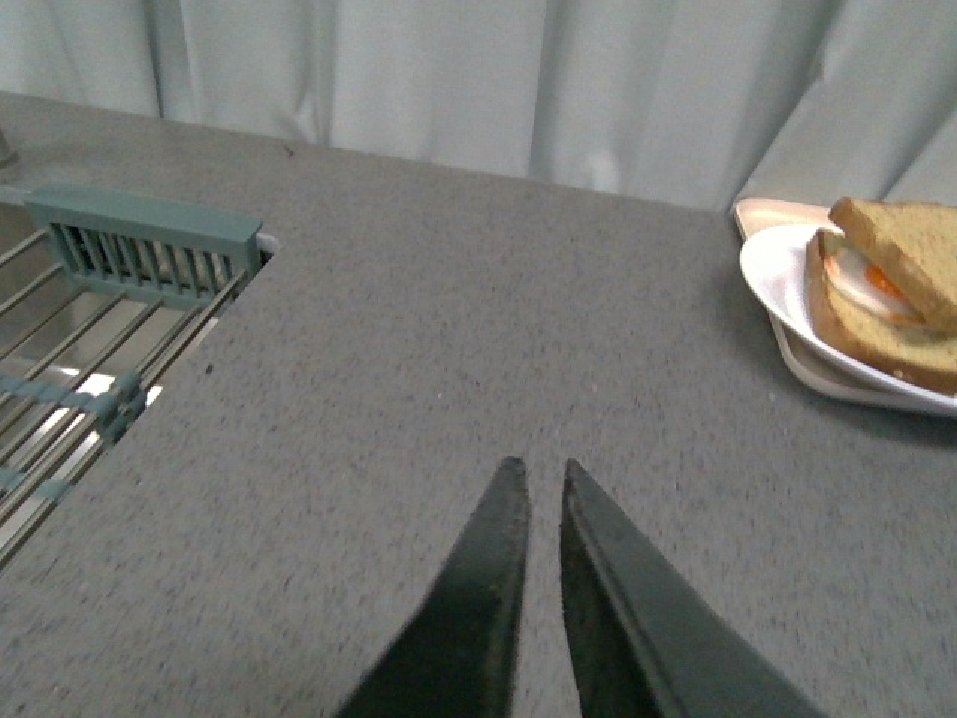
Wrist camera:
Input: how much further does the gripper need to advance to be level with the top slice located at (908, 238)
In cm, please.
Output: Approx. 29.7 cm
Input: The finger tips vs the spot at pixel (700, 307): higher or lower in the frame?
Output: Lower
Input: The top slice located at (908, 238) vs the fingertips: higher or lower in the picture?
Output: Higher
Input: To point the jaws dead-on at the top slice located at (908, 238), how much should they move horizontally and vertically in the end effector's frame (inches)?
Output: Right by 10.7 in; down by 2.0 in
